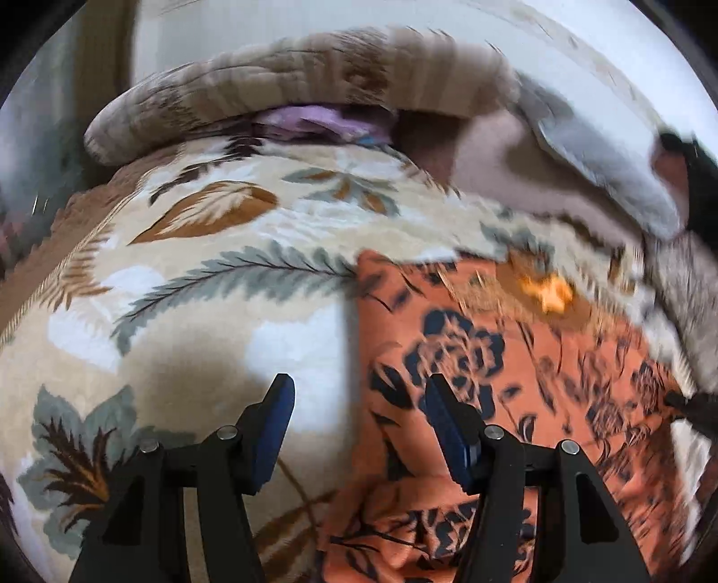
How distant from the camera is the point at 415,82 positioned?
26.7cm

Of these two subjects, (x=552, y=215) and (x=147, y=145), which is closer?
(x=147, y=145)

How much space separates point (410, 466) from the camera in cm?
11.5

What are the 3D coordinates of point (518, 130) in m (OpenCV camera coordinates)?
(0.305, -0.339, 0.378)

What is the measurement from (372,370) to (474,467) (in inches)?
3.43

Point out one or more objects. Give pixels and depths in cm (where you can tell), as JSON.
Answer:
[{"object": "brown striped bolster", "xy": [292, 90], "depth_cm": 27.4}, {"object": "pale grey pillow", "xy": [606, 171]}]

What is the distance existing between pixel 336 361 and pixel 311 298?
0.179 feet

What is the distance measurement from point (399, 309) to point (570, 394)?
15.9cm

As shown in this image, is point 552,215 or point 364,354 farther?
point 552,215

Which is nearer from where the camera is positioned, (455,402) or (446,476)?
(455,402)

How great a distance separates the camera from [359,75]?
25.9 cm

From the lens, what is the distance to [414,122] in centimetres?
41.3

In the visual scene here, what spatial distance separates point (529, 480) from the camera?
6.0 cm

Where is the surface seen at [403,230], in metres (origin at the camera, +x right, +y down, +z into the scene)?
(0.049, -0.086, 0.291)

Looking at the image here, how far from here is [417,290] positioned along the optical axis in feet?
0.638

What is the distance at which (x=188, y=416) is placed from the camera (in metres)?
0.123

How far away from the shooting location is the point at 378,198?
0.335 m

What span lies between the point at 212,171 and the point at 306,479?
0.384 meters
